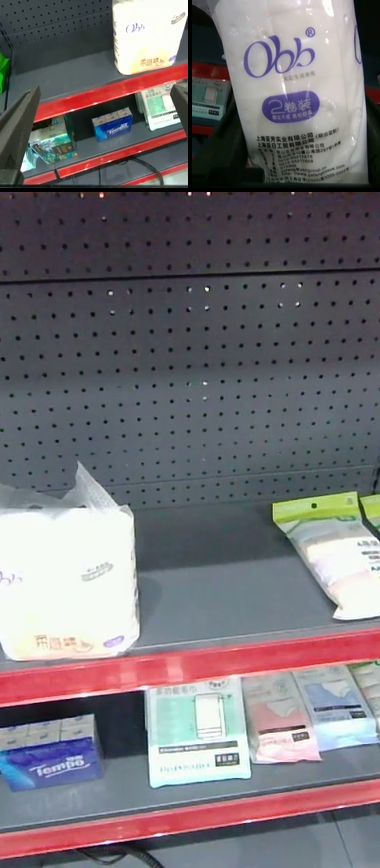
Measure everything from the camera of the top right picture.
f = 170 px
How much extra depth does pixel [198, 84] have over pixel [204, 41]? In mm, please. Return JSON.
Answer: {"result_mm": 279}
distance camera pixel [214, 70]
In mm, please. Return JSON.
Answer: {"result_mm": 438}
How much distance separates the camera from pixel [199, 35]? In mm, please. Return JSON.
Answer: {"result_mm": 476}
